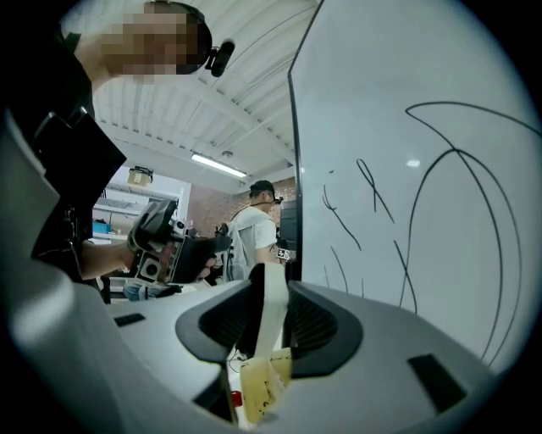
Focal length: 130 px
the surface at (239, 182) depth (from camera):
4.0 metres
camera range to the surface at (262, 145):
2.4 metres
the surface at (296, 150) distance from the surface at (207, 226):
5.5 metres
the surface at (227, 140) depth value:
2.2 metres
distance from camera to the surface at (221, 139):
2.1 metres
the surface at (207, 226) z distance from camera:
5.0 metres
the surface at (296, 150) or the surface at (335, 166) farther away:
the surface at (296, 150)
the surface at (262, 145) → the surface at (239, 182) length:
1.9 metres
